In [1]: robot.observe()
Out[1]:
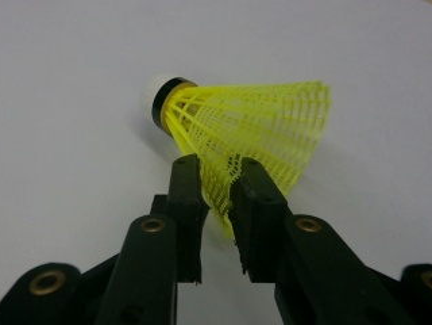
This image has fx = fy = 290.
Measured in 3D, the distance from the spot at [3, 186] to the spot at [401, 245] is 0.183 m.
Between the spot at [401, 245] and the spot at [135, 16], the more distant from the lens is the spot at [135, 16].
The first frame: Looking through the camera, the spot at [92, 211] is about 0.128 m away.
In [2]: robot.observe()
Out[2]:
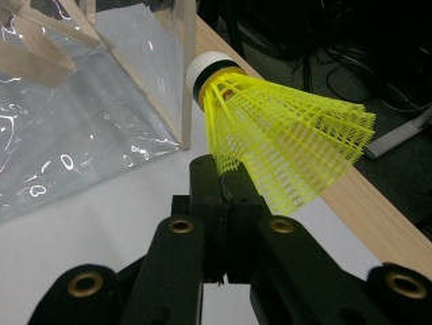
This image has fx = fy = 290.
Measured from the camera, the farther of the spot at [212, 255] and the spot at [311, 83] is the spot at [311, 83].
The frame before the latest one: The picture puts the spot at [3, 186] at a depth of 0.129 m.
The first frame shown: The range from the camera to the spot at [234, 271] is 0.123 m.
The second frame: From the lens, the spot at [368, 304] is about 0.052 m away.
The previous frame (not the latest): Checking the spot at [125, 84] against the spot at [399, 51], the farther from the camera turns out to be the spot at [399, 51].
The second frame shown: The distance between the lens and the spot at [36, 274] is 0.237 m.
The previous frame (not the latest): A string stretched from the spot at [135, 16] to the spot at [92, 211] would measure 0.130 m.
